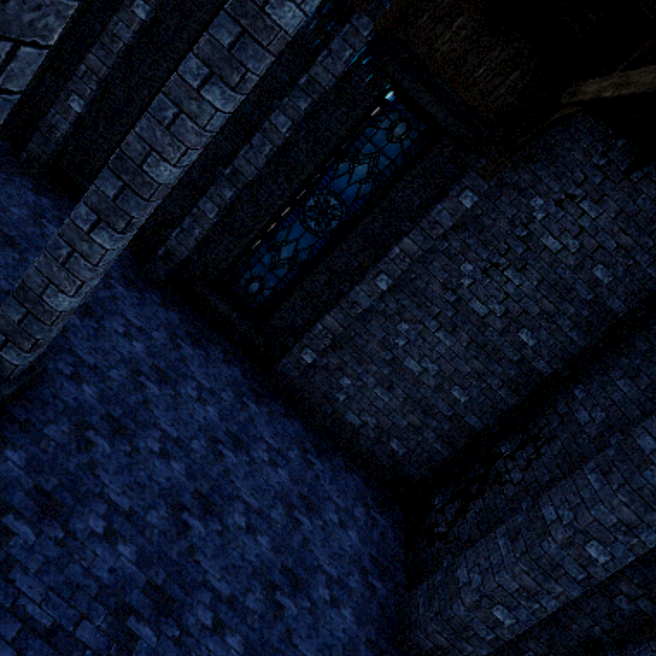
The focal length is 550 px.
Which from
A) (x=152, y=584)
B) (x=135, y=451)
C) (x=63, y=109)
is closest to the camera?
(x=152, y=584)

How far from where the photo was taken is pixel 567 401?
9.44m

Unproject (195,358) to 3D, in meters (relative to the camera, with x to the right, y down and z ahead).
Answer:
(-2.27, 0.47, 9.31)

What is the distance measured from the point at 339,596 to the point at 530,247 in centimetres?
604

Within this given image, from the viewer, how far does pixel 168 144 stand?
4.46 meters

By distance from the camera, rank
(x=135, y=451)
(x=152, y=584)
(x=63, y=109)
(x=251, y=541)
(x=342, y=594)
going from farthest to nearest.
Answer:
(x=63, y=109) > (x=342, y=594) > (x=251, y=541) > (x=135, y=451) > (x=152, y=584)

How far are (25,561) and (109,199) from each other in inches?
131

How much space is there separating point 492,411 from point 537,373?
1039 mm

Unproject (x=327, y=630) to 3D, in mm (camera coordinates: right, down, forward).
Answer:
(-48, 3714, 7249)

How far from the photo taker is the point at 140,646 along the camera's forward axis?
528 cm

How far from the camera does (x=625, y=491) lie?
6.89m

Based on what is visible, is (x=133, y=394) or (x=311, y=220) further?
(x=311, y=220)

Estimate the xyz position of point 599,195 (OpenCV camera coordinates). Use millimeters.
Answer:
(4245, -2126, 8851)

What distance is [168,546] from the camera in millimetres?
6270

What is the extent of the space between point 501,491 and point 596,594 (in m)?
1.82

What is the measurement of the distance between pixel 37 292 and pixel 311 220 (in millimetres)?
5617

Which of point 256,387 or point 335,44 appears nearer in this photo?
point 335,44

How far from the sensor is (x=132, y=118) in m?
9.27

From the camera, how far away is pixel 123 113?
9.12m

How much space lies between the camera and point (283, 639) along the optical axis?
6630 mm

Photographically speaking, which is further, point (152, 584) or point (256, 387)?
point (256, 387)

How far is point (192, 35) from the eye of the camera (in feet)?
28.6

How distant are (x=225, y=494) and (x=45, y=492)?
2.52 meters
